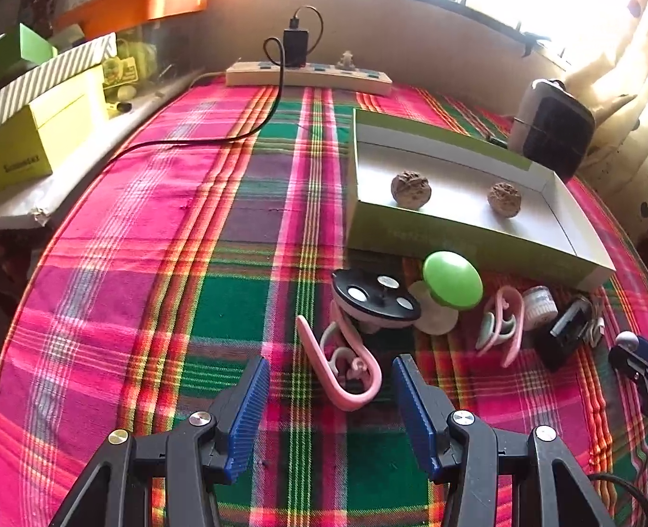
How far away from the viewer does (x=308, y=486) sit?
9.2cm

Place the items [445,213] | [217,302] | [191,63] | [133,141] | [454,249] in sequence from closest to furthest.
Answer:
[217,302]
[454,249]
[445,213]
[133,141]
[191,63]

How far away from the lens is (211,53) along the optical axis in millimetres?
459

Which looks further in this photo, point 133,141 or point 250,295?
point 133,141

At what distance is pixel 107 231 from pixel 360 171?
0.653ft

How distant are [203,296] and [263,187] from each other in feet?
0.318

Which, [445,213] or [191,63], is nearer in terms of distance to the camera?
[445,213]

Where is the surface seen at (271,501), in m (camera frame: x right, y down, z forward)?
(-0.022, 0.094, 0.086)

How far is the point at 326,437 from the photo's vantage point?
10.7 centimetres

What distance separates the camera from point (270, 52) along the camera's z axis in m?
0.467

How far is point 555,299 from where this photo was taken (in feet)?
0.560

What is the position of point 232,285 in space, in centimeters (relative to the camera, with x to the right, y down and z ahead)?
(-4.9, 1.1, 15.0)

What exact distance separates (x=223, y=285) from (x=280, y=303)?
32 millimetres

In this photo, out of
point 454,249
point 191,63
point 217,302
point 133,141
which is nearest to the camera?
point 217,302

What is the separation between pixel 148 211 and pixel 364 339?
169mm

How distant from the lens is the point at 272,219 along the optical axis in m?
0.184

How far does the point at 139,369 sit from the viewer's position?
0.113 meters

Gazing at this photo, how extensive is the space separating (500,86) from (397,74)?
237mm

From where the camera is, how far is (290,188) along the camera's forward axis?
0.206m

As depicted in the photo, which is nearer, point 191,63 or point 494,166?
point 494,166

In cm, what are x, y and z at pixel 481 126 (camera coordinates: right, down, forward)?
(26.2, -23.8, 40.1)

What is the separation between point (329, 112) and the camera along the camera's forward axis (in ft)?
1.020

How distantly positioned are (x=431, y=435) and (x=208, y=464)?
60 mm
